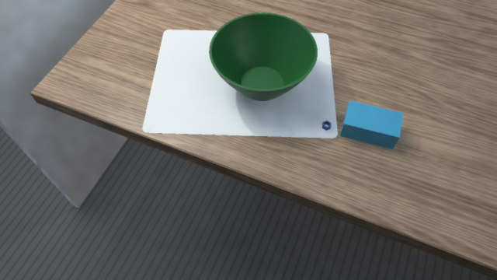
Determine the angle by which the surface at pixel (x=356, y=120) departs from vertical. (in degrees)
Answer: 90
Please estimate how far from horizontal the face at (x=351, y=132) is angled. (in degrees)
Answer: 90
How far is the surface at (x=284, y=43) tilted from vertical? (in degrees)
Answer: 30
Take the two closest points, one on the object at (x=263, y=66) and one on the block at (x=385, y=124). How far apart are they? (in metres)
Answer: 0.077
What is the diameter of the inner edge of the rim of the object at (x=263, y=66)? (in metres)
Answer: 0.158
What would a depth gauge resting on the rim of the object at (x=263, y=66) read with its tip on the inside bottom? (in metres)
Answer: 0.077
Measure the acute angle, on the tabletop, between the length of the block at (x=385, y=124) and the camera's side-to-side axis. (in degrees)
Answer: 18
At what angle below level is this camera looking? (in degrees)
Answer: 57
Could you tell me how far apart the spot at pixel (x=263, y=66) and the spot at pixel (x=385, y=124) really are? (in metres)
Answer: 0.229
